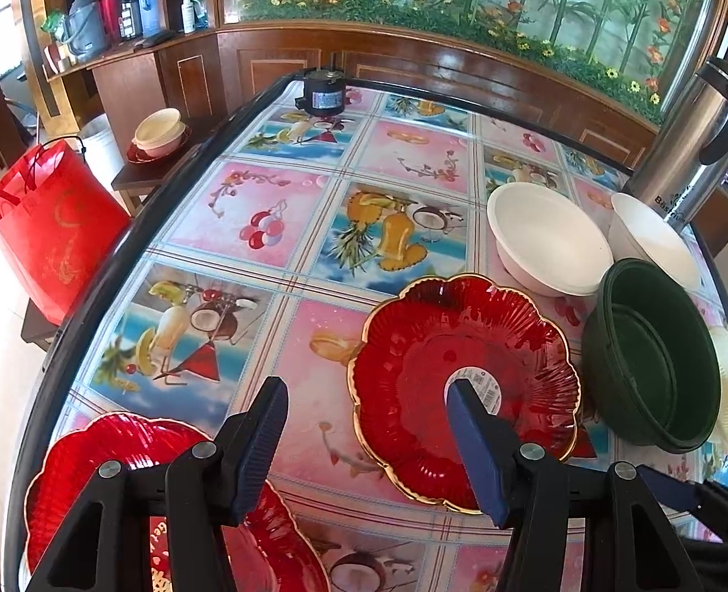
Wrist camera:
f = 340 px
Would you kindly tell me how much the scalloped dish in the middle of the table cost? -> Sorry, I can't tell its price.
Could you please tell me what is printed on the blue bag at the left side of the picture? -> The bag at the left is actually red, and it has a gold design on it.
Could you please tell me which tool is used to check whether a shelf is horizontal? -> A spirit level.
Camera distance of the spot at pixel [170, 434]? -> ~14.6 cm
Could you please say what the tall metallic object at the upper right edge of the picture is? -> It is a stainless steel flask or thermos jug.
